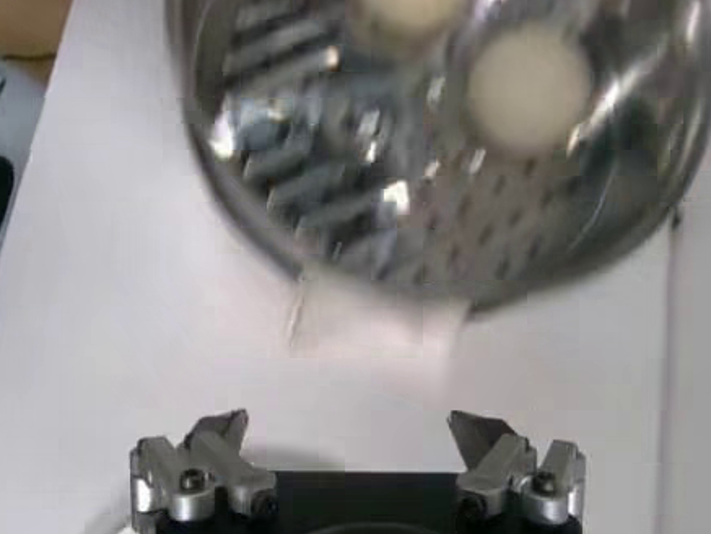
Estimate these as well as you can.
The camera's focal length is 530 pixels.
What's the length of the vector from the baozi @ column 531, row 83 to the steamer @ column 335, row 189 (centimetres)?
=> 12.8 cm
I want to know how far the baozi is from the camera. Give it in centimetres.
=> 30.7 cm
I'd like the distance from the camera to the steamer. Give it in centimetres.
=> 32.7 cm
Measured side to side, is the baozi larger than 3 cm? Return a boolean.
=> true
